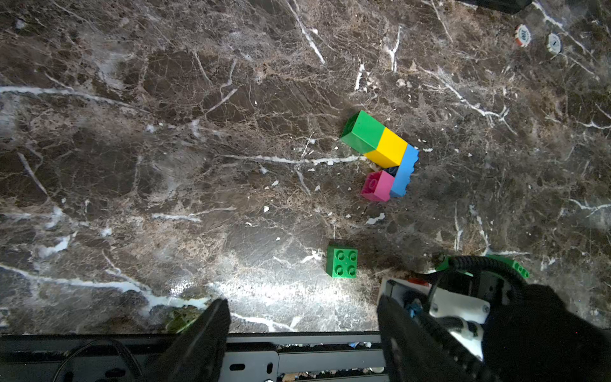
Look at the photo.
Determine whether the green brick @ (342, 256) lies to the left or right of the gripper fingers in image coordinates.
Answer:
Right.
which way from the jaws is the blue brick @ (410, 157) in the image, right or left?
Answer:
Right.
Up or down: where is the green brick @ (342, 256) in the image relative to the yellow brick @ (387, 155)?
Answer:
Down.
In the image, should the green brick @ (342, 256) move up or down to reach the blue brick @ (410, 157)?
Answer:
Up.
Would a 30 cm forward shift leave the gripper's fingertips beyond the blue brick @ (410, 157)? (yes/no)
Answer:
Yes.
